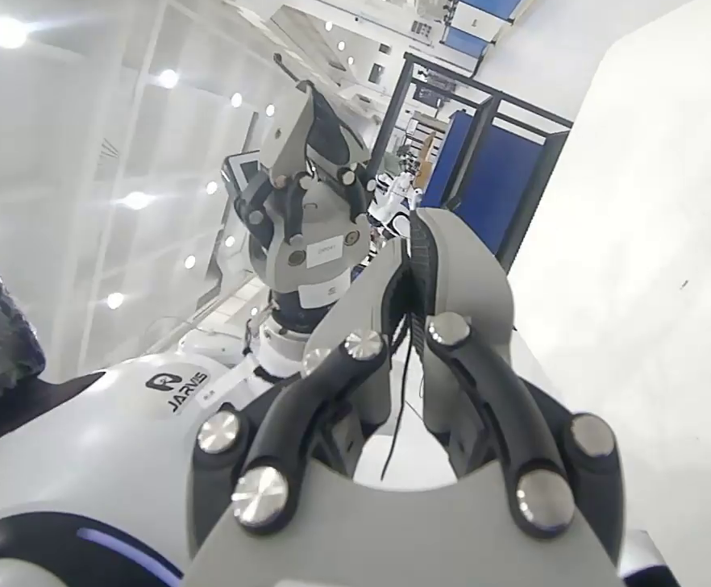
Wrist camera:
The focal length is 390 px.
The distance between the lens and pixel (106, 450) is 39.5 cm.
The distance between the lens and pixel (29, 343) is 49.2 cm.
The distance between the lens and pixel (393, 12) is 456.6 cm.
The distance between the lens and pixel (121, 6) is 331.1 cm.
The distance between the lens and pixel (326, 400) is 8.1 cm.
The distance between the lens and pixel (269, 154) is 20.3 cm.
